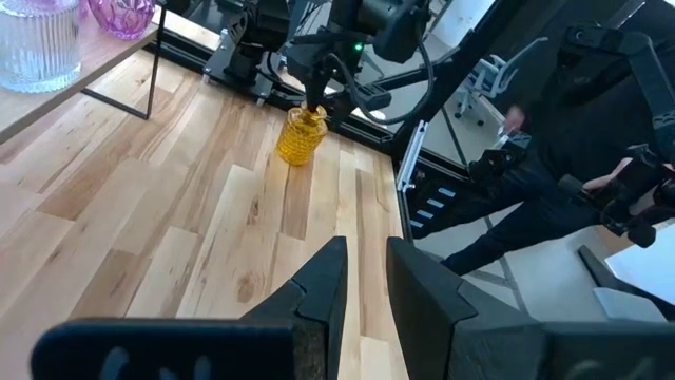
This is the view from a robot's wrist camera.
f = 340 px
fingertip plane to the ribbed pink vase at (122, 16): 30 cm.
the ribbed pink vase at (122, 16) up/down from approach axis (gripper frame): Up by 11 cm.
the ribbed pink vase at (122, 16) lateral side: Left.
